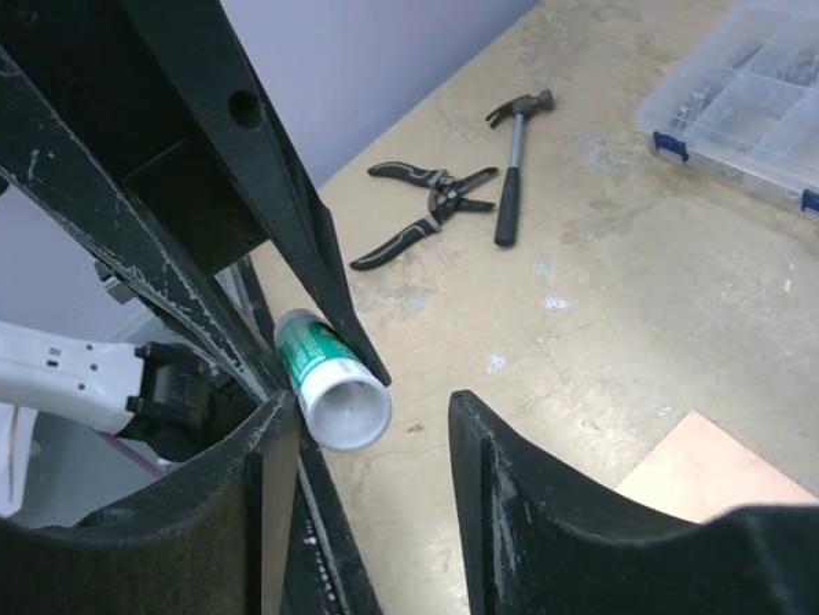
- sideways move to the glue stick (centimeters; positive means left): +0.8
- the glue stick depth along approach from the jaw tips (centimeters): 1.0
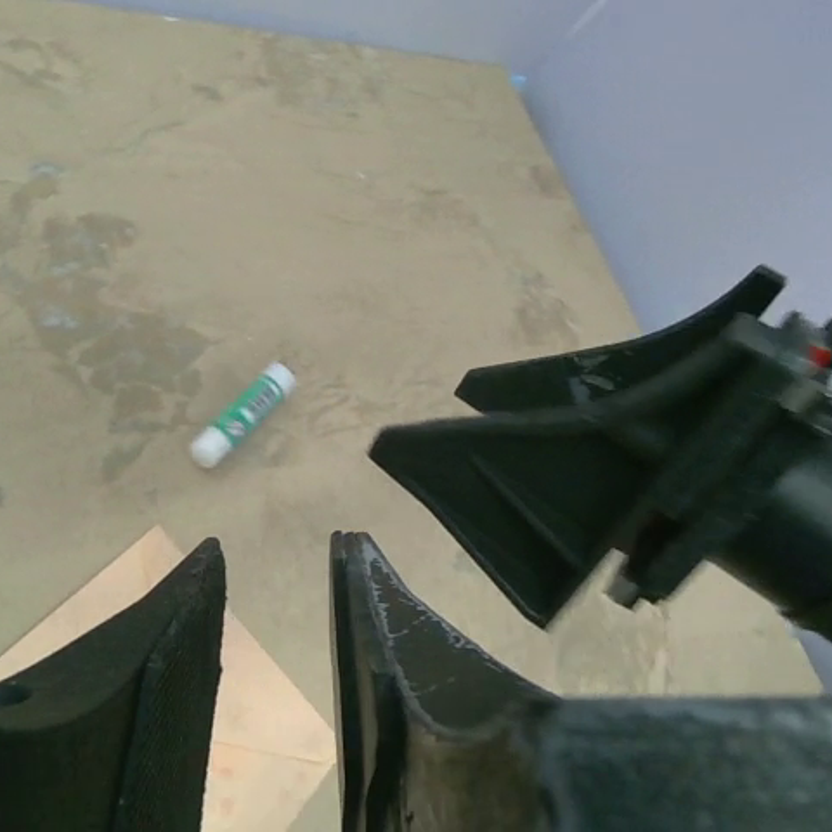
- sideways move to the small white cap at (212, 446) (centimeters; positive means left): +5.6
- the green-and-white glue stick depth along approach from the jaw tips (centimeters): 22.5
